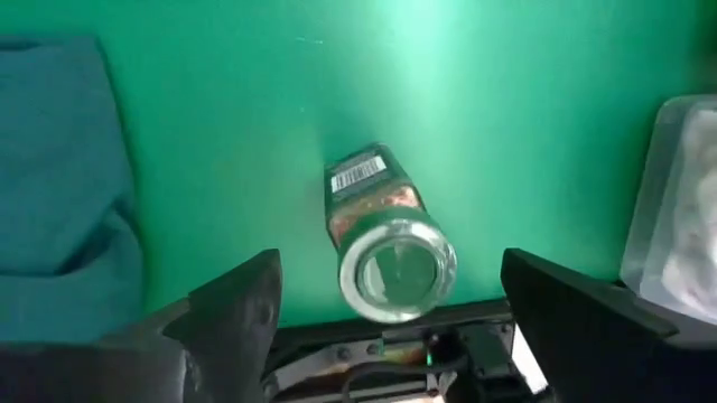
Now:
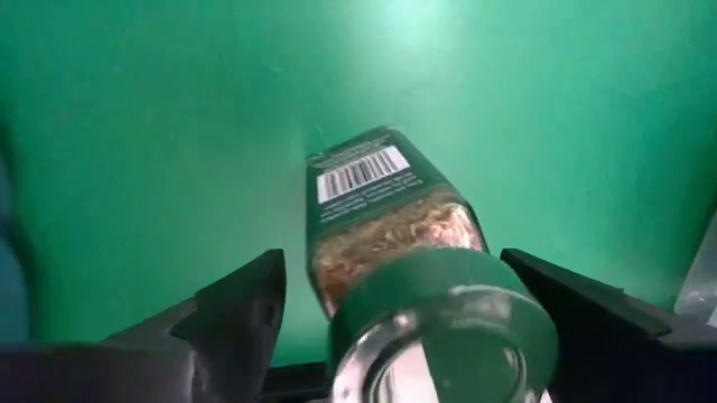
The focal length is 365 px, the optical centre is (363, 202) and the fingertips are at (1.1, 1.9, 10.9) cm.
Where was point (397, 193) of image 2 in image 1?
[376, 183]
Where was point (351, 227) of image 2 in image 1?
[349, 202]
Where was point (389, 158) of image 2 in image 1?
[375, 163]
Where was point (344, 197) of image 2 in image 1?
[347, 188]
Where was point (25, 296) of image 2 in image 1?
[141, 269]
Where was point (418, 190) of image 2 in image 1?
[388, 181]
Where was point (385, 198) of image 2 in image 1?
[370, 186]
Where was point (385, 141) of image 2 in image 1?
[375, 153]
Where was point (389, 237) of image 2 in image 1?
[370, 206]
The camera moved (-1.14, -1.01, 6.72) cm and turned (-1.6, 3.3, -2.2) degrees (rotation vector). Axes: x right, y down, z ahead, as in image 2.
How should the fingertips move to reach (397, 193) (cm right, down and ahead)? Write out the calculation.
Match in image 1: (376, 183)
Lens distortion: small
Corrected for the turn = (376, 183) rotated by (1.6, -3.3, 2.2) degrees = (356, 173)
Disparity in x = 356 - 397 = -41 px
Pixels from centre = 356 - 363 = -7 px
Depth = (focal length * move right - pixels from centre * move ahead) / disparity = (365 * (-1.14) - (-7) * 6.72) / (-41) = (-416.1 - (-47.04)) / (-41) = -369.06 / (-41) = 9.0 cm
Right of the camera = (x - centre x) * depth / focal length = (397 - 363) * 9.0 / 365 = 0.8 cm
Down from the camera = (y - centre y) * depth / focal length = (193 - 202) * 9.0 / 365 = -0.2 cm
From the fingertips = (right, down, depth) - fingertips = (0.8, -0.2, 9.0) - (1.1, 1.9, 10.9) = (-0.3, -2.1, -1.9) cm
Would the fingertips close on that exact spot? no
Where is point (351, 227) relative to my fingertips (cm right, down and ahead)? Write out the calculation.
Match in image 1: (349, 202)
Lens distortion: small
Corrected for the turn = (349, 202) rotated by (1.6, -3.3, 2.2) degrees = (328, 191)
Disparity in y = 191 - 227 = -36 px
Pixels from centre = 191 - 202 = -11 px
Depth = (focal length * move down - pixels from centre * move ahead) / disparity = (365 * (-1.01) - (-11) * 6.72) / (-36) = (-368.65 - (-73.92)) / (-36) = -294.73 / (-36) = 8.2 cm
Right of the camera = (x - centre x) * depth / focal length = (351 - 363) * 8.2 / 365 = -0.3 cm
Down from the camera = (y - centre y) * depth / focal length = (227 - 202) * 8.2 / 365 = 0.6 cm
From the fingertips = (right, down, depth) - fingertips = (-0.3, 0.6, 8.2) - (1.1, 1.9, 10.9) = (-1.4, -1.3, -2.7) cm
Would the fingertips close on that exact spot? no
